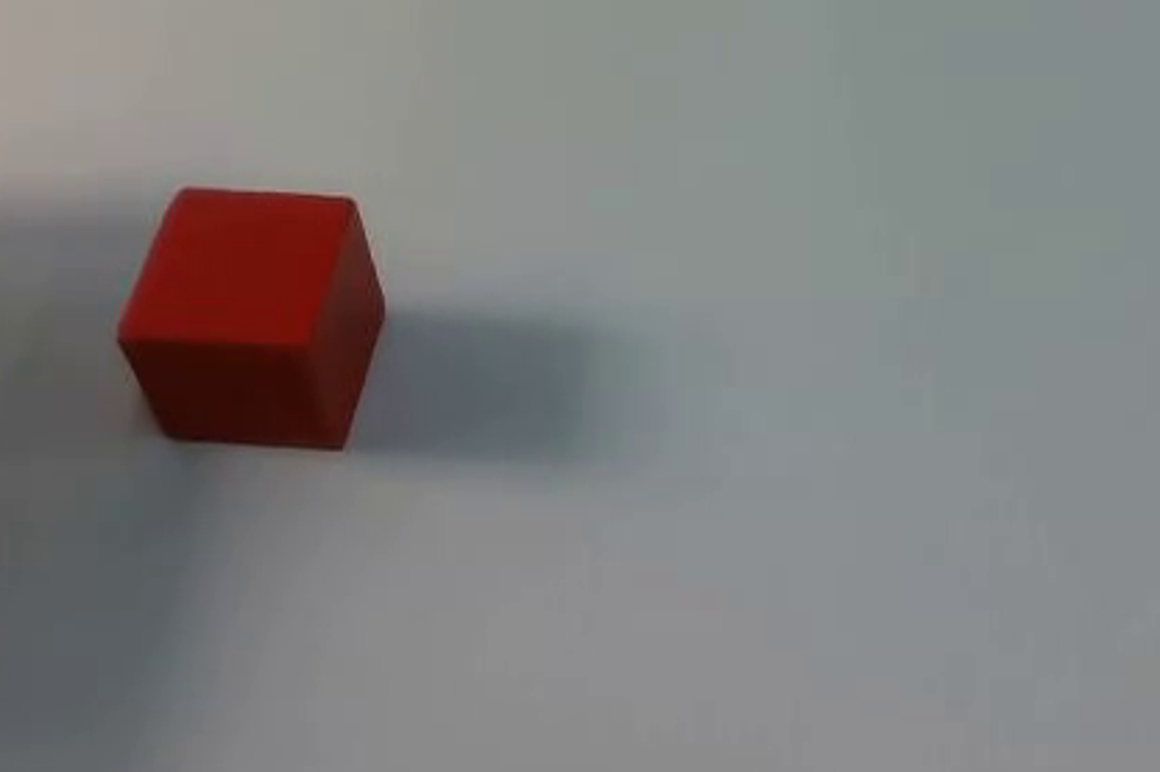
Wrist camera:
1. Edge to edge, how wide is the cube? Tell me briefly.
Just about 7.0 cm.
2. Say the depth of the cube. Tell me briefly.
42.8 cm.
